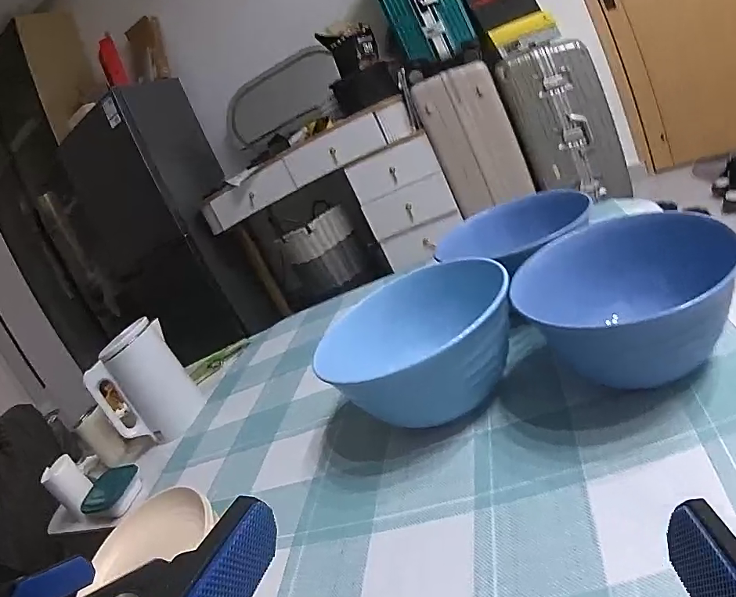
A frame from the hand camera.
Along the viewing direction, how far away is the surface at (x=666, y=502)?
About 7.6 inches.
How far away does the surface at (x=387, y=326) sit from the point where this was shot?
It's roughly 16.5 inches from the lens.
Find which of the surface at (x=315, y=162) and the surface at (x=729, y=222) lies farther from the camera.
The surface at (x=315, y=162), I'd say.
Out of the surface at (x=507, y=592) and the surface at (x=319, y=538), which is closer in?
The surface at (x=507, y=592) is in front.
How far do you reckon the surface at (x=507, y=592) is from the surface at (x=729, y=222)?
I get 61.2 inches.
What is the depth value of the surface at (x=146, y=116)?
Roughly 72.5 inches.
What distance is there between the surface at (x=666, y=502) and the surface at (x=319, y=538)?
Around 8.9 inches, point to point.
